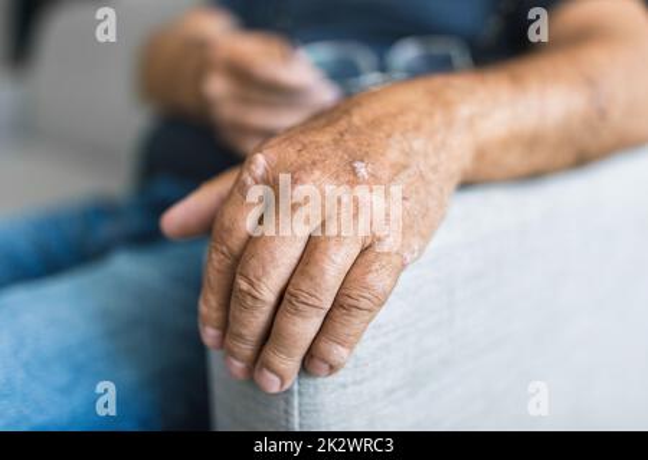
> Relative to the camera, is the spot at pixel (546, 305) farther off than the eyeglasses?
No
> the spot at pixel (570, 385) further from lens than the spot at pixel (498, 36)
No
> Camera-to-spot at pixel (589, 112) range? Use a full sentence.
From where the picture was taken, the spot at pixel (589, 112) is about 25.1 inches away.
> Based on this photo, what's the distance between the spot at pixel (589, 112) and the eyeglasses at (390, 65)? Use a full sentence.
The real-world distance between the spot at pixel (589, 112) and the eyeglasses at (390, 65) is approximately 8.6 inches.
